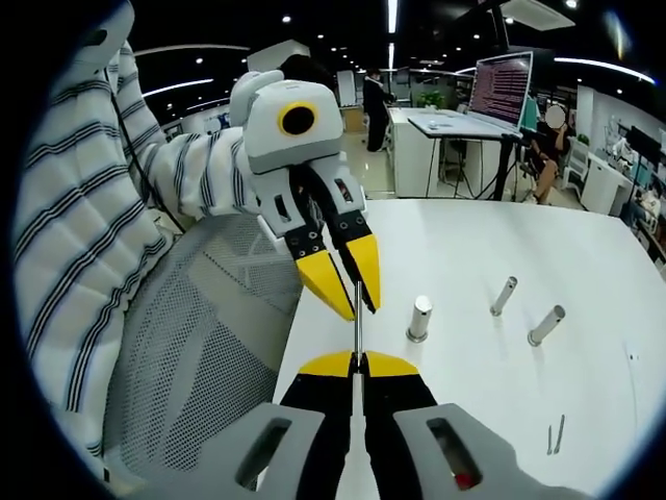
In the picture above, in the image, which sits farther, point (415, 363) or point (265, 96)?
point (415, 363)

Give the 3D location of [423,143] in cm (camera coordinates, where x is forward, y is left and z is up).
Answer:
(165.3, -65.8, 96.3)

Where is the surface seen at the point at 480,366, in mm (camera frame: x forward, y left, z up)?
(197, -155, -129)

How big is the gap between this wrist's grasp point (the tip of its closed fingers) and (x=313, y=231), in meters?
0.08

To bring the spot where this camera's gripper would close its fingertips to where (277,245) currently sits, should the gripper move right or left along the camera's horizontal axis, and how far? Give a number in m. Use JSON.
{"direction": "left", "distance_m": 0.050}

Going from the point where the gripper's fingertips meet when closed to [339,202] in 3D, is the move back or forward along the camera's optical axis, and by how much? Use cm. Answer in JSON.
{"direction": "forward", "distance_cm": 2.9}

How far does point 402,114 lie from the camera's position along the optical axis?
2186 millimetres

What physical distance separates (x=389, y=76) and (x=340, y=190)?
556.3 cm

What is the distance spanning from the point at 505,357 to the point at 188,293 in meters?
0.39

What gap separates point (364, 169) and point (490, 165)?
5.642 feet

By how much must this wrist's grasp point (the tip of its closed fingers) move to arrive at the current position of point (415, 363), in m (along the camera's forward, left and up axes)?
(0.095, -0.074, -0.061)

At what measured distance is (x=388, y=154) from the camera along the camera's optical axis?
127.71 inches

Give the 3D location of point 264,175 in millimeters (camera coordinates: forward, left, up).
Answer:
(157, 64, 62)

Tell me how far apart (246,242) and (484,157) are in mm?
2000

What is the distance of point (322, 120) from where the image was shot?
0.436 feet

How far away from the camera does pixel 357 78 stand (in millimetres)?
4210

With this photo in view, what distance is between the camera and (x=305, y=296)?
1.039 feet

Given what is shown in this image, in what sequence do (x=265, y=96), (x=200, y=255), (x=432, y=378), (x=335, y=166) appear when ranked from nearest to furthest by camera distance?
(x=265, y=96), (x=335, y=166), (x=432, y=378), (x=200, y=255)

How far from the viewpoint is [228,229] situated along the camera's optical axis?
0.945ft

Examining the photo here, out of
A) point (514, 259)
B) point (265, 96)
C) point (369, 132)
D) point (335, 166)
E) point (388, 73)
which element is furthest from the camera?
point (388, 73)

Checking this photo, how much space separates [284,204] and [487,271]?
12.47 inches

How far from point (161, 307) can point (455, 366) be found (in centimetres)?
33.4

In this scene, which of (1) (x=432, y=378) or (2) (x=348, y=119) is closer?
(1) (x=432, y=378)

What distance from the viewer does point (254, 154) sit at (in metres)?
0.14

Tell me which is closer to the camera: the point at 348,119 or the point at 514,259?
the point at 514,259

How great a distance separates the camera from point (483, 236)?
0.37m

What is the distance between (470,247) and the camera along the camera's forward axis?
1.144ft
